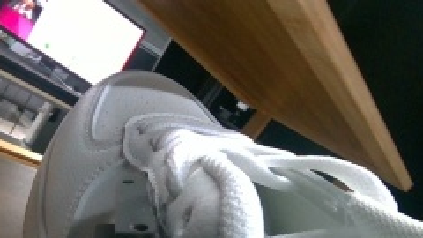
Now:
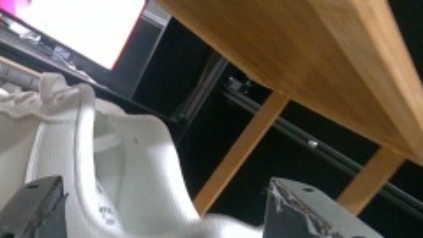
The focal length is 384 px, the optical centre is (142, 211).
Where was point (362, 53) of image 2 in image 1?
[321, 65]
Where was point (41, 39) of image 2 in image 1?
[41, 60]
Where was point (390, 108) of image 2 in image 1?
[350, 119]
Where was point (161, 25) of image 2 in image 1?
[157, 55]
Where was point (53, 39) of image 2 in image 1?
[53, 60]
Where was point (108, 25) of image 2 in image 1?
[107, 51]
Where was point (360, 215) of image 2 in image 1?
out of view
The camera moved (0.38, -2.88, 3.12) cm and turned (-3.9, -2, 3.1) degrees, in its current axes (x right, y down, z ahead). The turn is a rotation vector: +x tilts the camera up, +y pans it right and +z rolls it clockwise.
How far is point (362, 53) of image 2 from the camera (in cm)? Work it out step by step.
Match in image 1: (321, 65)
Lens distortion: small
Without the rotation = (321, 65) rotated by (3.9, 2, -3.1) degrees = (334, 21)
Disparity in y = 21 - 53 = -32 px
Pixels from centre = 21 - 211 = -190 px
Depth = (focal length * move down - pixels from centre * move ahead) / disparity = (384 * (-2.88) - (-190) * 3.12) / (-32) = (-1105.92 - (-592.8)) / (-32) = -513.12 / (-32) = 16.0 cm
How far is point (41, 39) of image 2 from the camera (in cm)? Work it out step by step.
Match in image 1: (41, 60)
Lens distortion: small
Without the rotation = (41, 60) rotated by (3.9, 2, -3.1) degrees = (44, 36)
Disparity in x = 44 - 41 = 3 px, too small to triangulate
Depth ~ 161.3 cm
